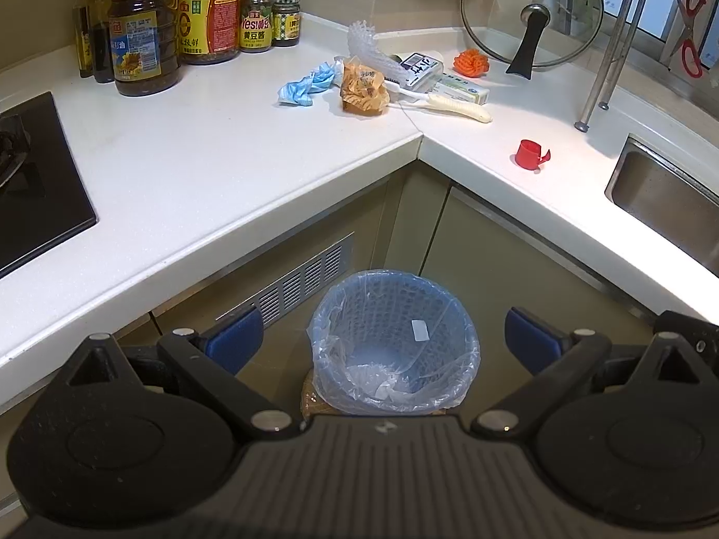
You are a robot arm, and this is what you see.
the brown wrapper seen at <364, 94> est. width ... 59 mm.
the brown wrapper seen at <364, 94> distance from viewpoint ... 482 mm.
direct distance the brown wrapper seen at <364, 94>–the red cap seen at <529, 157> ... 227 mm.
